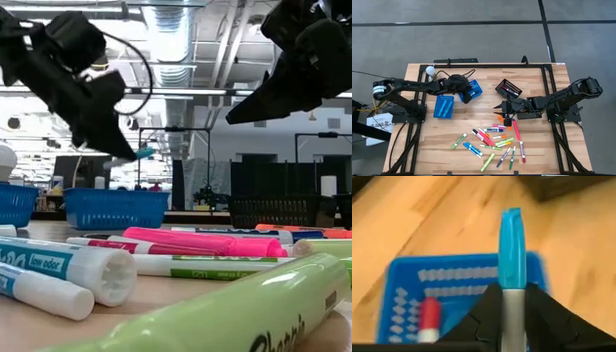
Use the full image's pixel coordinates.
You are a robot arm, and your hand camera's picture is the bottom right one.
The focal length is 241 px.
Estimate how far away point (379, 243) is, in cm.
25.0
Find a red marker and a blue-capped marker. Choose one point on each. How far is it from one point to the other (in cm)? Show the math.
Red marker: pixel (428, 318), depth: about 19.2 cm
Blue-capped marker: pixel (511, 259), depth: about 10.0 cm
Difference in the image plane: about 7.7 cm
Depth difference = 19.2 - 10.0 = 9.2 cm
Total distance = sqrt(difference in the image plane^2 + depth difference^2) = sqrt(7.7^2 + 9.2^2) = 12.0 cm
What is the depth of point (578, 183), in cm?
27.7
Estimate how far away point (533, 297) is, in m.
0.090
